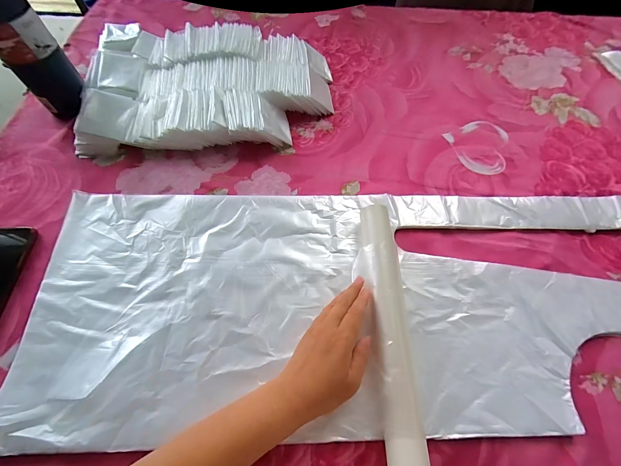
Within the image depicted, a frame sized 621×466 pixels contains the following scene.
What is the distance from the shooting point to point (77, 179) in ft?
1.40

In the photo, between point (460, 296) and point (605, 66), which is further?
point (605, 66)

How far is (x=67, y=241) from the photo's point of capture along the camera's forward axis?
1.223 feet

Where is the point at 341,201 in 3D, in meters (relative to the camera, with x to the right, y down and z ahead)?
(0.047, -0.049, 0.425)

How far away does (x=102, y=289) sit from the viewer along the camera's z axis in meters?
0.35

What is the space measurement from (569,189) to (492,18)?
50.8 cm

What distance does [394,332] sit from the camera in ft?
1.02

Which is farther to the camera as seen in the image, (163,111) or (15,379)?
(163,111)

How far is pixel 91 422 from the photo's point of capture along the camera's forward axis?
11.32 inches

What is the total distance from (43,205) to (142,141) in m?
0.16

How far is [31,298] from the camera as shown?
33.7 cm

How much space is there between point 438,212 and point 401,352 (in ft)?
0.71

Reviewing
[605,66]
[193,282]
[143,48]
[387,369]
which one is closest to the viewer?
[387,369]

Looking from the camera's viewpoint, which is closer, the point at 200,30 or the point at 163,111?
the point at 163,111

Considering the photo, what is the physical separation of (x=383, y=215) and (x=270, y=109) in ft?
0.87

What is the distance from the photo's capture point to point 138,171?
0.44m

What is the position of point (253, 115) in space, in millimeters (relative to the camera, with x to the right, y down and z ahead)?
(-92, -189, 449)

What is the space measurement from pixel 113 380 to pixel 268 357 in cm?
16.6

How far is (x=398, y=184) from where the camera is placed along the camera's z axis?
1.476ft

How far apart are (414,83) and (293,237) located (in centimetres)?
42.7

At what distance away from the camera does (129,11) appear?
0.63 meters

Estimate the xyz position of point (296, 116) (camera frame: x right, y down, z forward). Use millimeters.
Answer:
(-25, -213, 509)

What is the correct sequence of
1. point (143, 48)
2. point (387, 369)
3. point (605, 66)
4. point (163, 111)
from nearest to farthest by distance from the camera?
point (387, 369) < point (163, 111) < point (143, 48) < point (605, 66)
